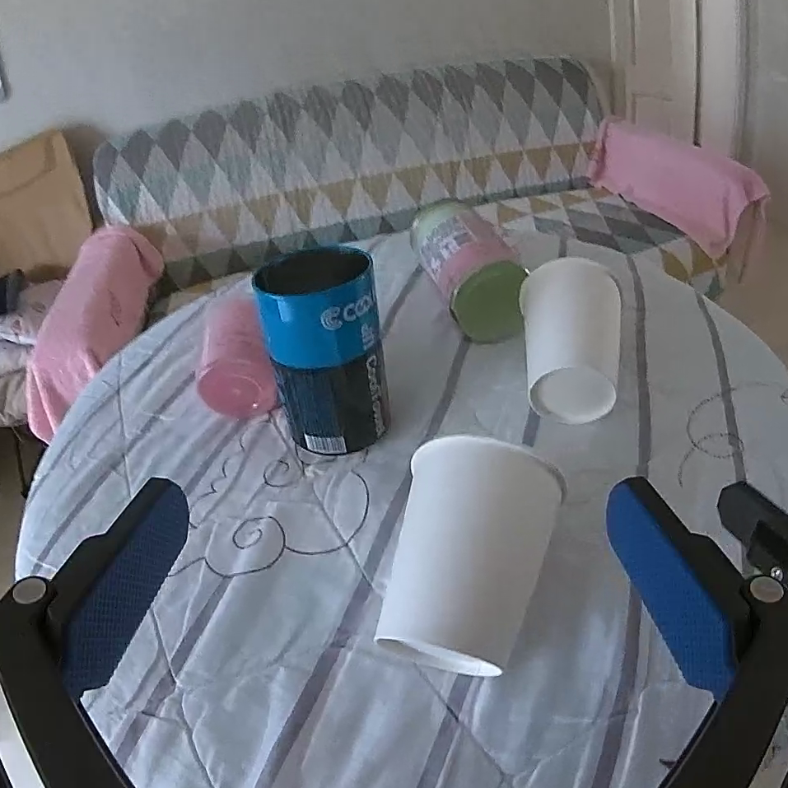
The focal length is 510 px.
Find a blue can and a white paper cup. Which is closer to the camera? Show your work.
Blue can: pixel (315, 296), depth ≈ 23.4 cm
White paper cup: pixel (485, 501), depth ≈ 18.3 cm
Depths: 18.3 < 23.4
Closer to the camera: white paper cup
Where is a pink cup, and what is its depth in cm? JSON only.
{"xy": [238, 382], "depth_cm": 30.7}
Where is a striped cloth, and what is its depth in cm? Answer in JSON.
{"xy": [251, 709], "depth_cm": 16.7}
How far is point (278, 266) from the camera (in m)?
0.275
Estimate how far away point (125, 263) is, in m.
1.065
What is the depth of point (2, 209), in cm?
112.2
